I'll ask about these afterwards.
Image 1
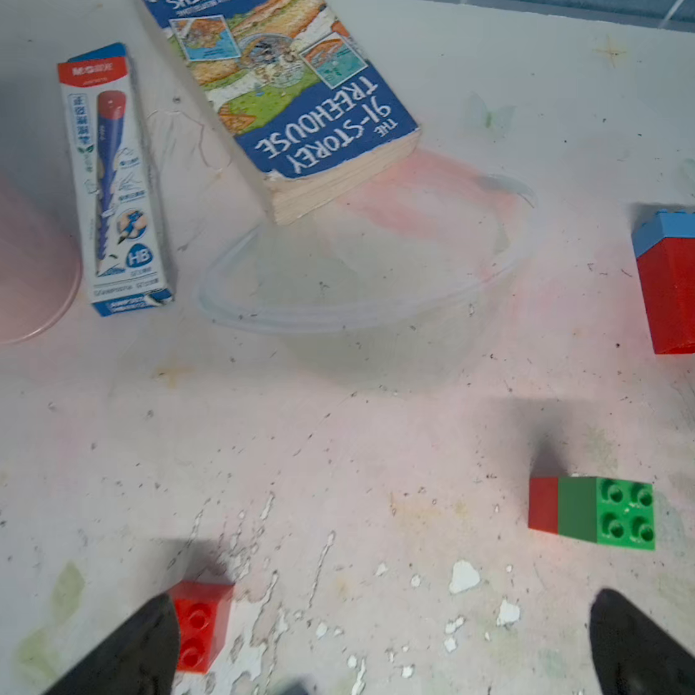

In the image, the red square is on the left.
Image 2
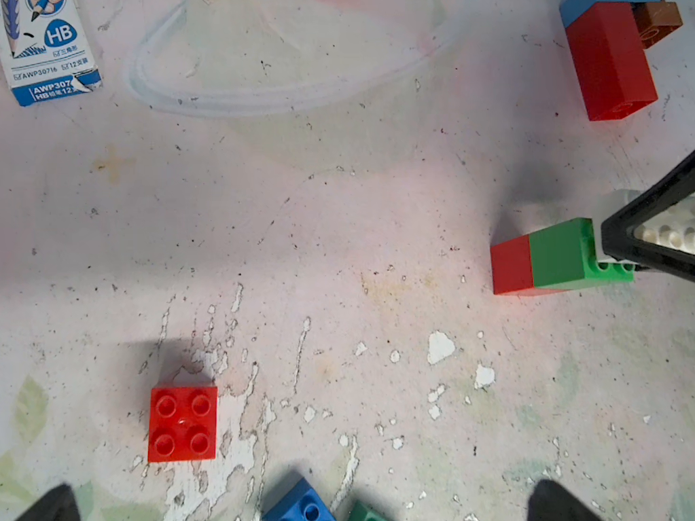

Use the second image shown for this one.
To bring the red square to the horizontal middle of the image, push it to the right.
